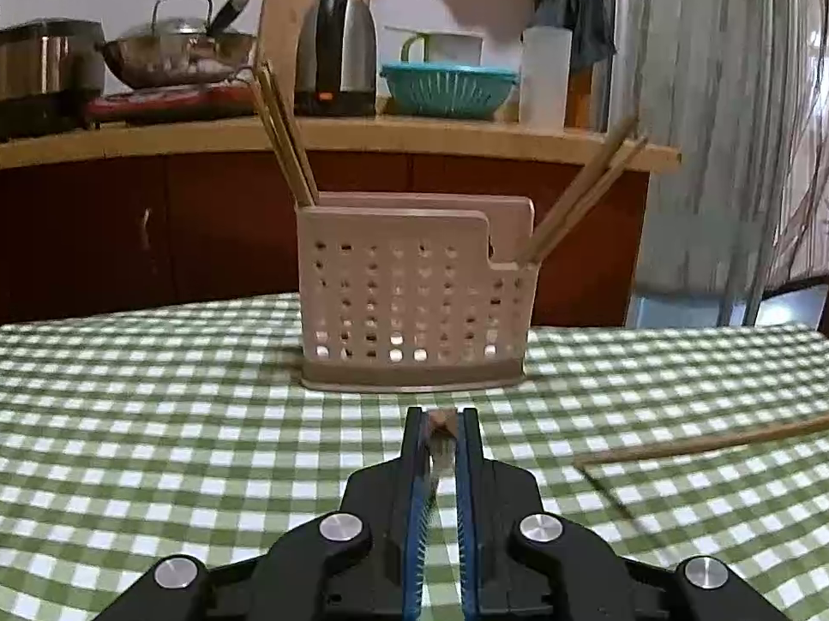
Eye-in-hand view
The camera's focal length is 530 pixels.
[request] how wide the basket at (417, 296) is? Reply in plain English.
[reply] About 179mm across.
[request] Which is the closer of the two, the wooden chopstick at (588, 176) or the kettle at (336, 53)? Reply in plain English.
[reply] The wooden chopstick, by the look of it.
